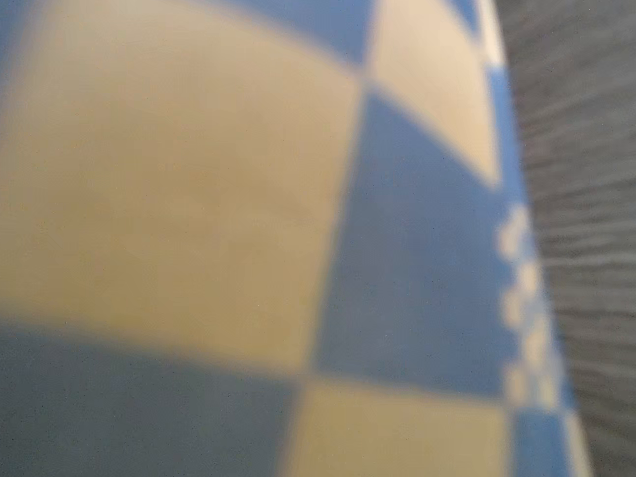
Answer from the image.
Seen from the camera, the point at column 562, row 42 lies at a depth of 0.054 metres.
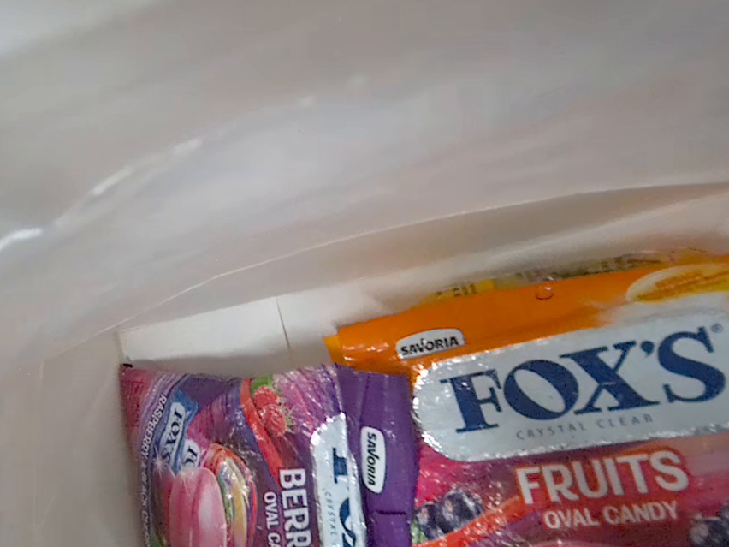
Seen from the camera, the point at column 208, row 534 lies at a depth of 0.236 metres.
